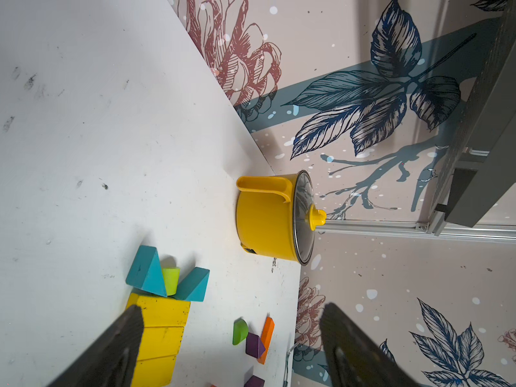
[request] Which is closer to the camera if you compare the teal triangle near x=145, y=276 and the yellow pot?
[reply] teal triangle
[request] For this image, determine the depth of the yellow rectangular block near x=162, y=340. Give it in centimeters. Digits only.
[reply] 26.1
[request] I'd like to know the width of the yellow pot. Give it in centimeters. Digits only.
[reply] 16.9
